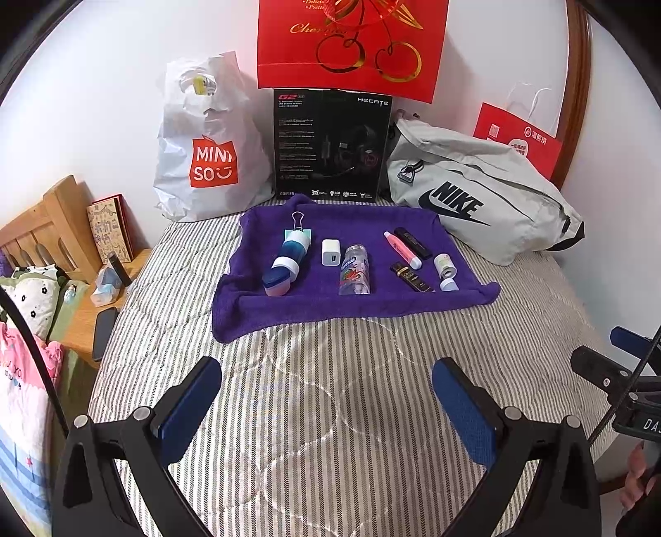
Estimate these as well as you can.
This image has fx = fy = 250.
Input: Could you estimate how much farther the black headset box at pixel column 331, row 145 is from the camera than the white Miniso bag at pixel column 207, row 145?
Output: 9.1 cm.
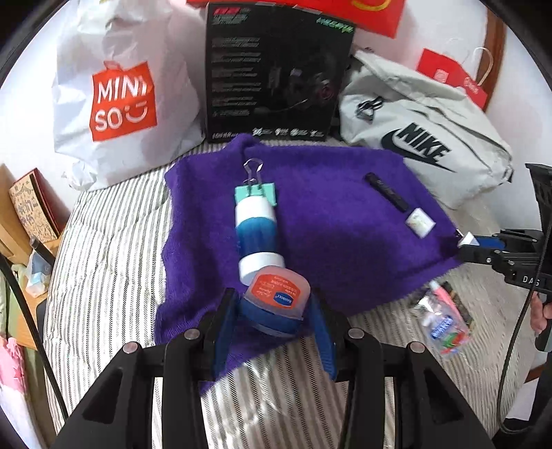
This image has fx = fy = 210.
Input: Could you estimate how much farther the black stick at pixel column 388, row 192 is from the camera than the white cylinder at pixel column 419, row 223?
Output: 4.4 cm.
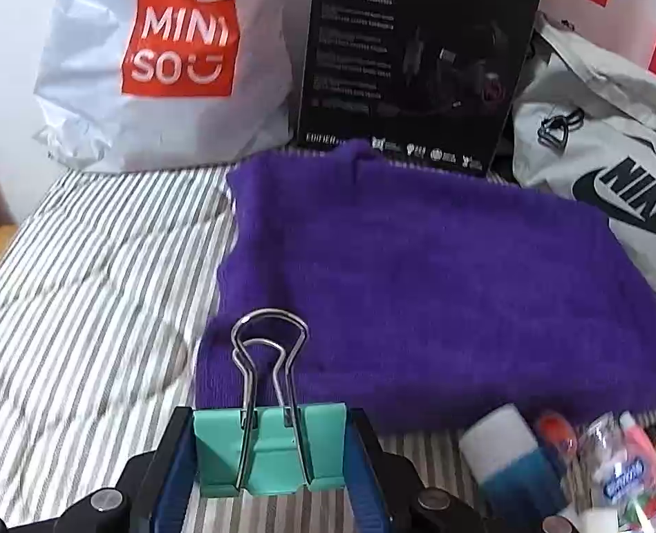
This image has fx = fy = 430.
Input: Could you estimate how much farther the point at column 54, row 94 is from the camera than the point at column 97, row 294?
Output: 5.1 cm.
